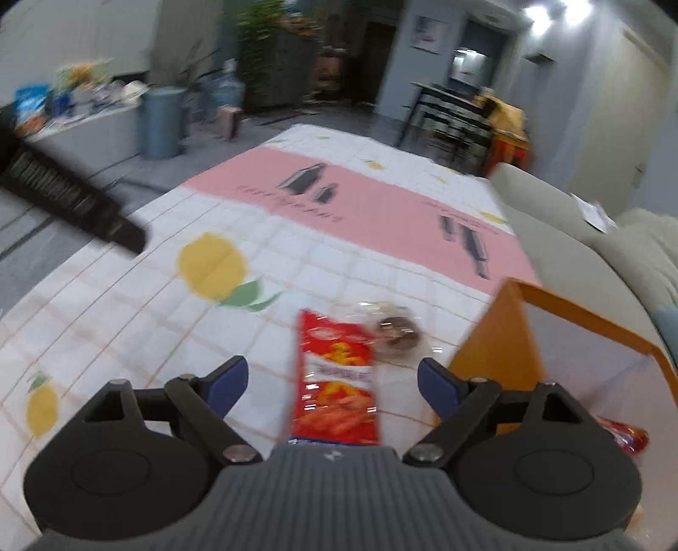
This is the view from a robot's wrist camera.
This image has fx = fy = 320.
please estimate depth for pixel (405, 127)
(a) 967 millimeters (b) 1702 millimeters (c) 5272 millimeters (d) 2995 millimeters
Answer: (d) 2995 millimeters
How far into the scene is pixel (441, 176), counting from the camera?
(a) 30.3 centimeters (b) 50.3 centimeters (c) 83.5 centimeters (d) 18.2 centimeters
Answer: (c) 83.5 centimeters
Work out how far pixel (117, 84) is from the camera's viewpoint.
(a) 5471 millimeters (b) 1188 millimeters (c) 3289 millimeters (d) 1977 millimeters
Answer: (b) 1188 millimeters
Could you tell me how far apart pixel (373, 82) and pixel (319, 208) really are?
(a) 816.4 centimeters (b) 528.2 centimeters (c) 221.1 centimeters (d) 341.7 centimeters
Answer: (b) 528.2 centimeters
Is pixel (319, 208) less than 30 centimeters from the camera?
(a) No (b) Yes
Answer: (a) No
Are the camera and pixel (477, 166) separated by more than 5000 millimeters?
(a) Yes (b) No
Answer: (b) No
